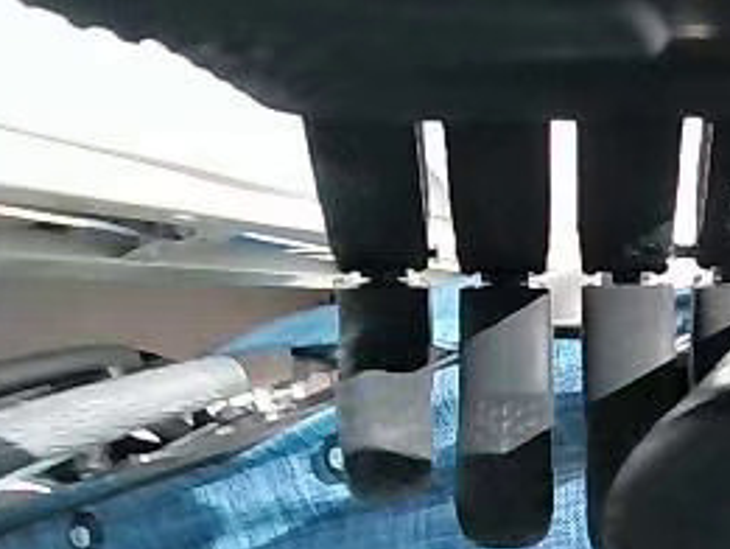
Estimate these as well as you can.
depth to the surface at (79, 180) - 13.8 in
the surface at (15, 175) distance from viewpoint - 13.1 in
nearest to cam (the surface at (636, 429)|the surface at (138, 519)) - The surface at (636, 429)
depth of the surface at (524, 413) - 5.3 in
